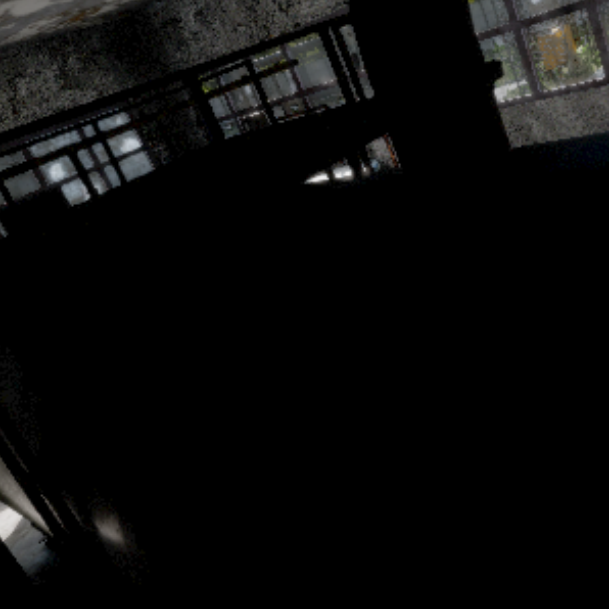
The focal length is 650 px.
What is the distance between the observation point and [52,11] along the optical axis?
12.7 meters

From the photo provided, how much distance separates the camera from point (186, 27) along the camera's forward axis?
599 inches

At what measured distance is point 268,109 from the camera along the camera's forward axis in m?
7.03

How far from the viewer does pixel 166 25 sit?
15702 mm

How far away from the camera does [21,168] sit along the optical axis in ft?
31.4

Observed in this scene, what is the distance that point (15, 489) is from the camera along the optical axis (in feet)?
21.0
